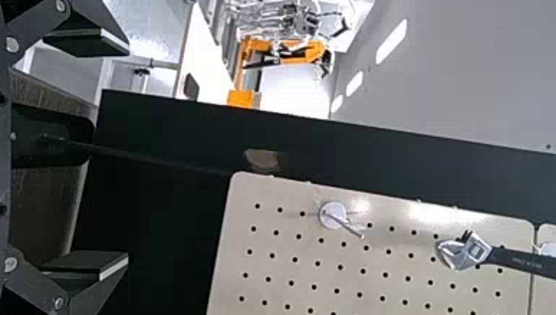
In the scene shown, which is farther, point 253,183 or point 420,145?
point 420,145

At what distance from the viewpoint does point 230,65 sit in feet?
16.173

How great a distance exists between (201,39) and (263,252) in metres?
0.999

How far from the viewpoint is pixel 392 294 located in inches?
15.49

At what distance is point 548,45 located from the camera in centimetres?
224.5

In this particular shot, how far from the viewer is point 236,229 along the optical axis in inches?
15.60

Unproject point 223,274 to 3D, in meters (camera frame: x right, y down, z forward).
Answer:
(-0.069, 0.147, 0.391)

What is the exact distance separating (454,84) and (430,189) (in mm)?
3045

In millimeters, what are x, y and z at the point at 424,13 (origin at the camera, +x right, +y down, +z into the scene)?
(1813, -1783, 3838)

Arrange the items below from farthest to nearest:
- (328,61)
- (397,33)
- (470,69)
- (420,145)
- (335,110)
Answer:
(335,110)
(328,61)
(397,33)
(470,69)
(420,145)

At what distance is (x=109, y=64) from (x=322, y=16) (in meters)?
2.867

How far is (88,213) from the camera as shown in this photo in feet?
1.694

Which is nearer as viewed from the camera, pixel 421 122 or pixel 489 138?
pixel 489 138

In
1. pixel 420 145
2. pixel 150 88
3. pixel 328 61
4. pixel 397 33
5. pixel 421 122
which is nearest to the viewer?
pixel 420 145

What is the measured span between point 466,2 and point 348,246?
3.693 meters

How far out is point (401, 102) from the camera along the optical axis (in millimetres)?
3909

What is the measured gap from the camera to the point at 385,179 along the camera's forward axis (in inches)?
19.28

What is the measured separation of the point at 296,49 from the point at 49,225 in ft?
15.895

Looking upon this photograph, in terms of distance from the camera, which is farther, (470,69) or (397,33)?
(397,33)

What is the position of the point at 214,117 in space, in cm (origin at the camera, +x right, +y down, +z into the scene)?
(-10.5, -6.7, 51.4)

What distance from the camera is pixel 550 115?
212.3cm

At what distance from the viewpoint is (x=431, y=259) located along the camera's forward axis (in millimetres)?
399

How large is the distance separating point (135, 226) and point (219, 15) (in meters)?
3.790
